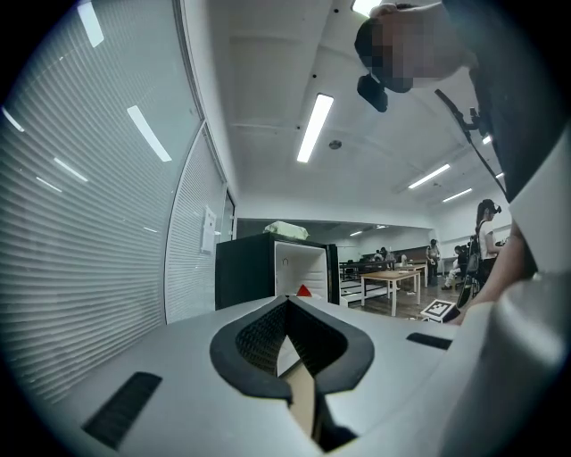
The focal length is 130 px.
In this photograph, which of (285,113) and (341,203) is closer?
(285,113)

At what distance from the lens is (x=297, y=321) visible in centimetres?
8.9

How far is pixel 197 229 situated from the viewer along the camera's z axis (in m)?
1.115

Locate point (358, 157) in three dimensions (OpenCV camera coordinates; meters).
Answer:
(1.828, -1.822, 2.881)

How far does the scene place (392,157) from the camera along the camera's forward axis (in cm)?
270.3

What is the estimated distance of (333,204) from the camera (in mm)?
3404

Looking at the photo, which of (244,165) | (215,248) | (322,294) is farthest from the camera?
(244,165)

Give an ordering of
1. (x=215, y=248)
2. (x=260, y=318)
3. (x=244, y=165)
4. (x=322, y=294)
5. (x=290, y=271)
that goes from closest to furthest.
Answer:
(x=260, y=318) → (x=322, y=294) → (x=290, y=271) → (x=215, y=248) → (x=244, y=165)

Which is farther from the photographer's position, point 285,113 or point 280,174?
point 280,174

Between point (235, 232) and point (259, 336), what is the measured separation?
2.858m

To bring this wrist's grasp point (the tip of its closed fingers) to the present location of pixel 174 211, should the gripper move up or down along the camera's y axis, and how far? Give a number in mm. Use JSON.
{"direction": "up", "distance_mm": 182}

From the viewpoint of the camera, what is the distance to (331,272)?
638 mm

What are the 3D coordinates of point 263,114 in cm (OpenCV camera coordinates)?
(-37.2, -205.4, 194.3)

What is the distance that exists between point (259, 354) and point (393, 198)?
5.482 m

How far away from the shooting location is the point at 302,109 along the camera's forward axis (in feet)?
6.103

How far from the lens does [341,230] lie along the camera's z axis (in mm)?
4358

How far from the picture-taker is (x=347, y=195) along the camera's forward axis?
3.538m

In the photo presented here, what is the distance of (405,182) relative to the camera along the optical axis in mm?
3450

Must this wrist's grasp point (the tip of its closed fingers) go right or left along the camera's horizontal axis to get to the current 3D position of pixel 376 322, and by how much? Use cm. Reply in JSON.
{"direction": "right", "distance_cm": 4.4}

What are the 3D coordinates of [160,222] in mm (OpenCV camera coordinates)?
(-724, -46, 620)

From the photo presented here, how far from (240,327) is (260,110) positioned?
9.239 ft

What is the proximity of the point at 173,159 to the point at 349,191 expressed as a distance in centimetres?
392.9

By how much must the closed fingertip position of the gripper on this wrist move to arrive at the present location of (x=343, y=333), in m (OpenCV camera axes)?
(0.022, -0.001, -0.055)

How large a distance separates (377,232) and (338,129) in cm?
394.3

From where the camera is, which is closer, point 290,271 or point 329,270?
point 329,270

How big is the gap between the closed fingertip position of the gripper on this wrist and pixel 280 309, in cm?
2.0

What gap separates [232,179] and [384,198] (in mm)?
4497
